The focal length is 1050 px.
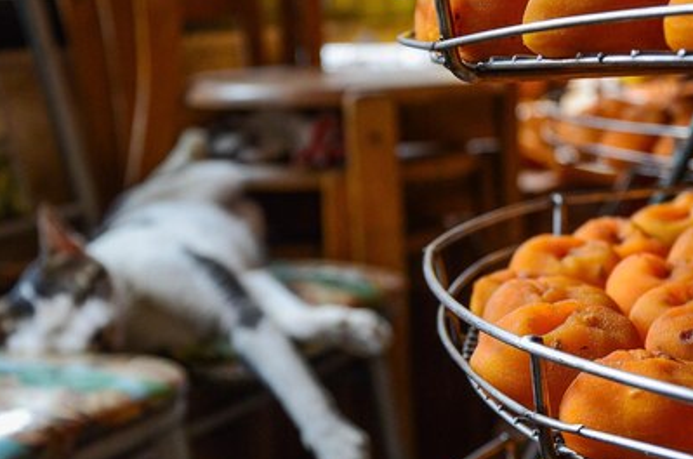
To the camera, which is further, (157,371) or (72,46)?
(72,46)

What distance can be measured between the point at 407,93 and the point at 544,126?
1.21ft

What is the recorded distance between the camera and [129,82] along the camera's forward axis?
194cm

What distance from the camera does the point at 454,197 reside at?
204cm

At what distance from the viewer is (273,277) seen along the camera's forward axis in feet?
5.23

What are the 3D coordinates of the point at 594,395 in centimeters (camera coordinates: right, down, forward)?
(11, 7, 45)

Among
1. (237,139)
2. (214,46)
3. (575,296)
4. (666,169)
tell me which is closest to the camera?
(575,296)

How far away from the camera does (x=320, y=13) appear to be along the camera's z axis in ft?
7.71

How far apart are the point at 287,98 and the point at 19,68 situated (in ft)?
1.55

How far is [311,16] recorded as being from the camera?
234 centimetres

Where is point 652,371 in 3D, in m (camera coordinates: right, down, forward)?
(0.13, 0.06, 0.44)

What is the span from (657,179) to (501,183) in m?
0.57

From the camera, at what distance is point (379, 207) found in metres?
1.82

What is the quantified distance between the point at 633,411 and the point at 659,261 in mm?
180

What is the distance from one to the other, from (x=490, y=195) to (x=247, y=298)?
77 centimetres

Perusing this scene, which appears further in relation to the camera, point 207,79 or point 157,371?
point 207,79

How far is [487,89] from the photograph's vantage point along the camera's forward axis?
6.54ft

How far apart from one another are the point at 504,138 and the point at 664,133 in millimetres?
861

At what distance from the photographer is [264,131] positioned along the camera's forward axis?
1.97 m

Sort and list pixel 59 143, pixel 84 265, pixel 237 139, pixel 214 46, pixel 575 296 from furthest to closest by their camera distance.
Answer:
pixel 214 46 → pixel 237 139 → pixel 59 143 → pixel 84 265 → pixel 575 296

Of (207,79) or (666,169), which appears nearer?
(666,169)

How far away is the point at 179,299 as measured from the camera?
1.48 m

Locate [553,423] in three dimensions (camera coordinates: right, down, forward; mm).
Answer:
(82, 77, 416)
